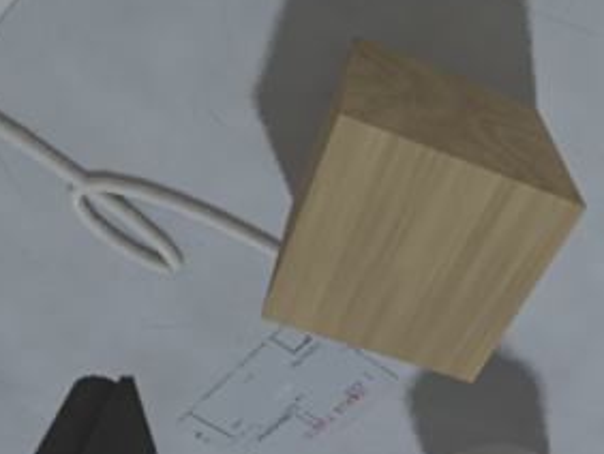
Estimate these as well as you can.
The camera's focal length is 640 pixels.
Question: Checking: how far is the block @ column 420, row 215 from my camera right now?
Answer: 5.8in

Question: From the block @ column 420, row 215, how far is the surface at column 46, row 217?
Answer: 5.8in

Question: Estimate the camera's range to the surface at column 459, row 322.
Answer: 6.4in

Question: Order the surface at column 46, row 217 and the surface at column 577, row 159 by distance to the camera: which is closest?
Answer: The surface at column 577, row 159

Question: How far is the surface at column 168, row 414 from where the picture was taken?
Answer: 11.3in

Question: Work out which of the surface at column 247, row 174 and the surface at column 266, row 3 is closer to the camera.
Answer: The surface at column 266, row 3

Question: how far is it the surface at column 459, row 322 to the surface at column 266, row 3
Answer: 4.2in

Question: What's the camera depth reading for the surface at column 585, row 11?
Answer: 6.9in

